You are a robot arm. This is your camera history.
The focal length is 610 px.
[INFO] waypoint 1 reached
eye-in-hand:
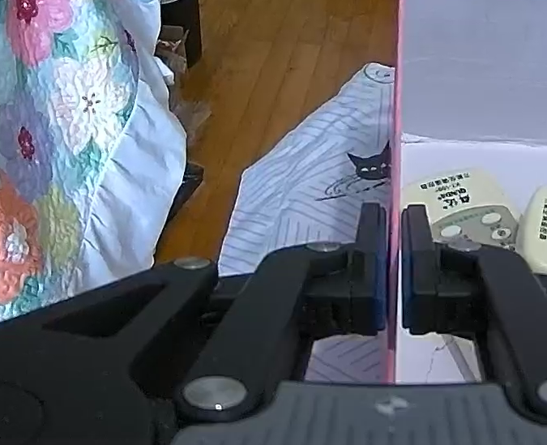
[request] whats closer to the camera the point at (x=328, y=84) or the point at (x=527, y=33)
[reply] The point at (x=527, y=33).
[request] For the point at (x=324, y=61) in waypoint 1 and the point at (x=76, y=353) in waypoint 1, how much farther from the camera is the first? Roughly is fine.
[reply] 5ft.
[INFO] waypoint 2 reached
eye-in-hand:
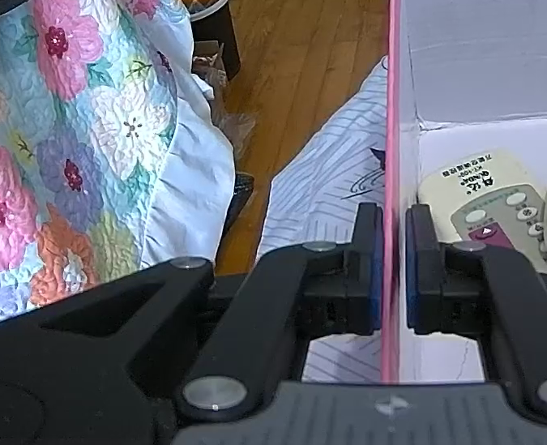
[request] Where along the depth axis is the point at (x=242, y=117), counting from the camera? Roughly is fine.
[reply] 5ft.
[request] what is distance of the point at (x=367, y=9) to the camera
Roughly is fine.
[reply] 6ft.
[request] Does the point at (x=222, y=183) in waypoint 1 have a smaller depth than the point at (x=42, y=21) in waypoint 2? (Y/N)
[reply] N.
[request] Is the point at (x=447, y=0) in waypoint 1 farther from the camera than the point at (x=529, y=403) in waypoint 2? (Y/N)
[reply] Y.
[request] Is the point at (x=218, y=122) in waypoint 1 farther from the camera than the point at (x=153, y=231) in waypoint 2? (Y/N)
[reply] Y.
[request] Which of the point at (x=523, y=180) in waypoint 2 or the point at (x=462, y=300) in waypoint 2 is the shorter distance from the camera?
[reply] The point at (x=462, y=300) in waypoint 2.
